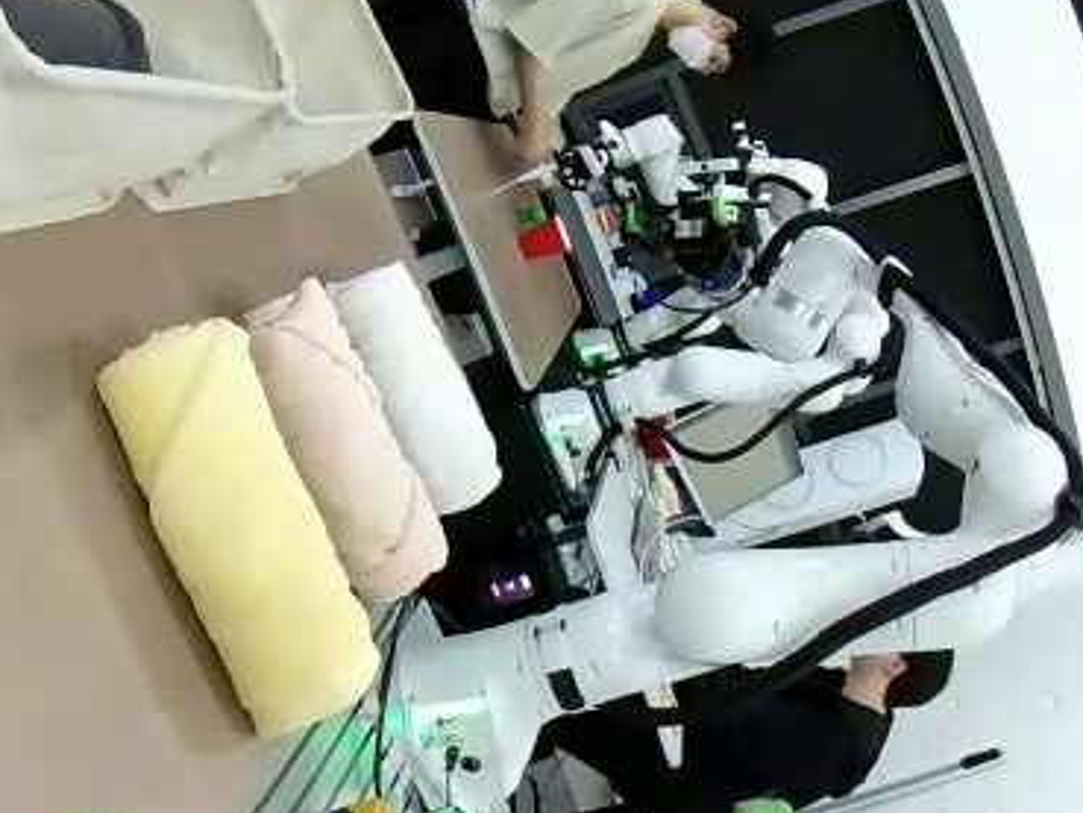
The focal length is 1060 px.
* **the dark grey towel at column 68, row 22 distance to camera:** 17.9 inches.
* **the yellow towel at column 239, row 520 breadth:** 3.2 inches.
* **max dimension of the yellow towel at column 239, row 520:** 8.3 inches.
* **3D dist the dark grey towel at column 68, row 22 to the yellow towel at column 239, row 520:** 10.4 inches.
